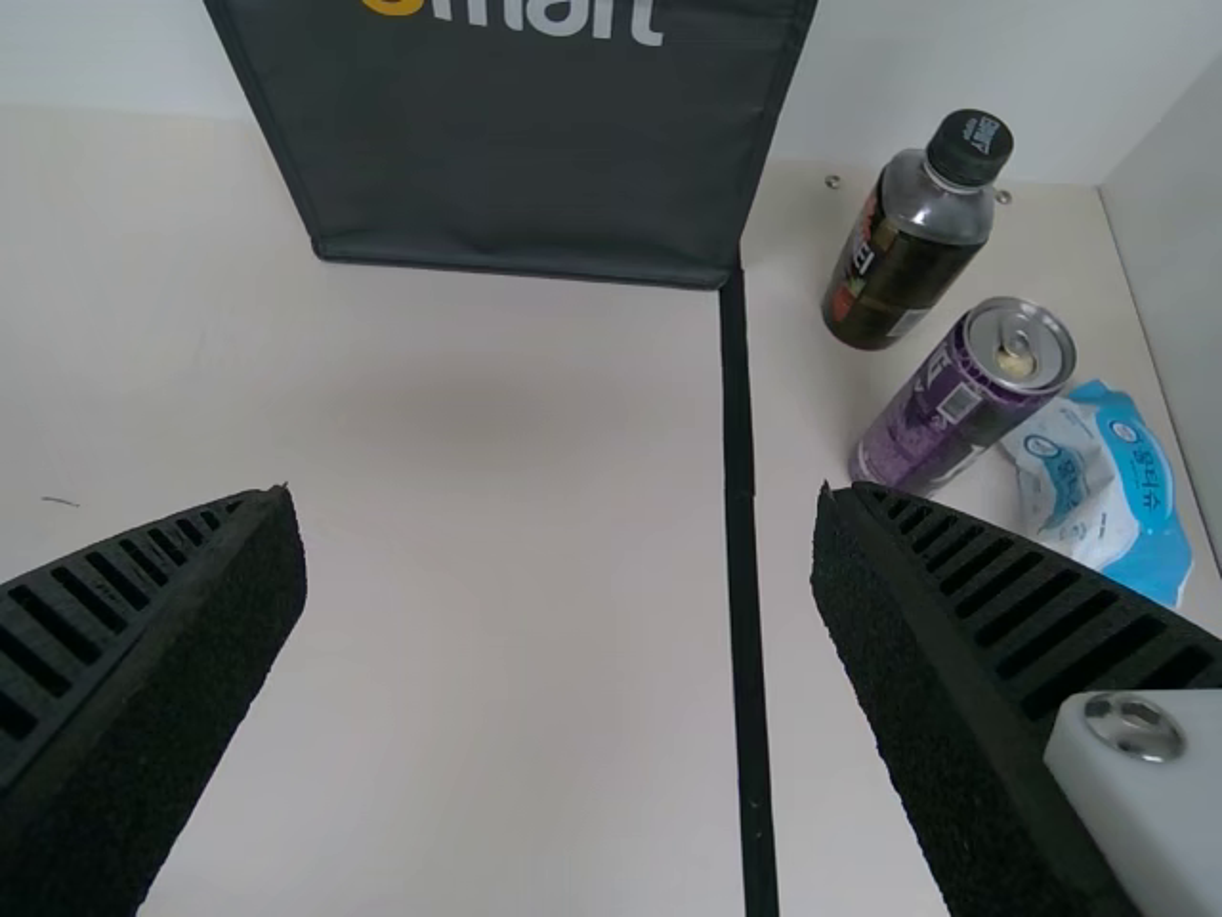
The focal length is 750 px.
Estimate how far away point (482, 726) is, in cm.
40.5
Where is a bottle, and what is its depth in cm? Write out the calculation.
Position in the image: (919, 249)
Endpoints: (863, 348), (981, 111)
Size in pixels = sqrt((981 - 863)**2 + (348 - 111)**2) = 265 px
Real size ~ 16.4 cm
Depth = focal length * real size / size in pixels = 750 * 16.4 / 265 = 46.4 cm
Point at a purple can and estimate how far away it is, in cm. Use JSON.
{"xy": [948, 411], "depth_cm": 37.6}
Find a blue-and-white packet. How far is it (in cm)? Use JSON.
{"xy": [1098, 488], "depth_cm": 42.6}
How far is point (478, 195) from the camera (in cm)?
47.3
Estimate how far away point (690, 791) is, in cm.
39.9
